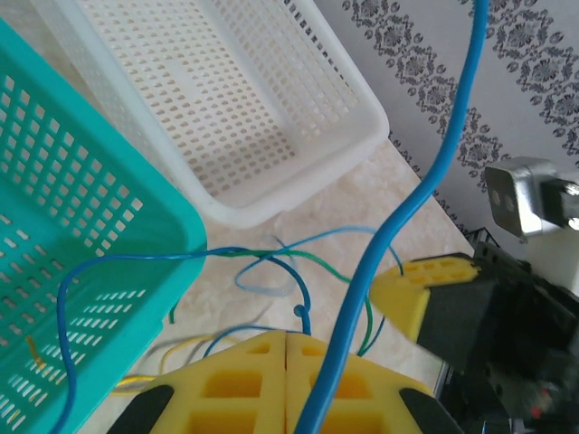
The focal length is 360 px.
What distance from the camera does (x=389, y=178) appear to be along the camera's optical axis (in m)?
0.538

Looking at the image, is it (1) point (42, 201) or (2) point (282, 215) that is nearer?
(1) point (42, 201)

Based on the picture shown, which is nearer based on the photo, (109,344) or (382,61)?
(109,344)

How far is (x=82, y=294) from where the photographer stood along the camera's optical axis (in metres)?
0.252

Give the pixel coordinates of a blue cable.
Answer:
(425,190)

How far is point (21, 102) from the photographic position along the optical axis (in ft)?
0.660

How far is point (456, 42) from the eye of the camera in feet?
1.726

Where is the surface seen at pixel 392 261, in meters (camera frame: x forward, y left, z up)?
(0.468, -0.143, -0.055)

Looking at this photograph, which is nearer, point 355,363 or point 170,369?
point 355,363

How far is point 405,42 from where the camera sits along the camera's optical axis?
563mm

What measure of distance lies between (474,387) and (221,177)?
1.266 feet

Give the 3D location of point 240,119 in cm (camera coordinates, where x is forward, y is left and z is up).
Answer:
(40.1, 4.9, 11.3)

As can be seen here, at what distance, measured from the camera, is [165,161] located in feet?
0.705

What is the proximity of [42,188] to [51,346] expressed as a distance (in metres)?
0.103

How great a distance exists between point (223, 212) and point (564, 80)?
1.739ft

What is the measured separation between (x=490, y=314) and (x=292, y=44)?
0.343 m

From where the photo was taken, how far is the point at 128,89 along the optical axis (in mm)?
216

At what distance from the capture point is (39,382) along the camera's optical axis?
172 mm
